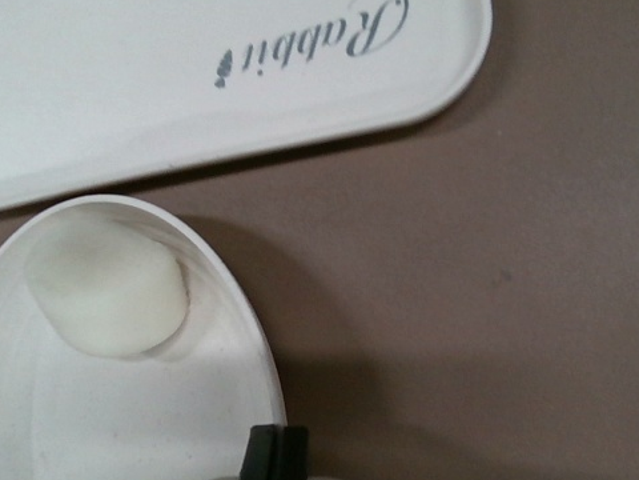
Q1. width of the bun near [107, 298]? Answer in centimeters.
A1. Looks like 5.2 cm.

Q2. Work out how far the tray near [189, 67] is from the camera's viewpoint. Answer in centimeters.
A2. 22.8 cm, roughly.

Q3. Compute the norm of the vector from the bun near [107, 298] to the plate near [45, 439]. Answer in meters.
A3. Best guess: 0.086 m.

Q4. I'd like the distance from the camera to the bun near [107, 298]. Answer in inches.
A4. Close to 7.5 in.

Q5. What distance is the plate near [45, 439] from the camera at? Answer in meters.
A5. 0.227 m, roughly.

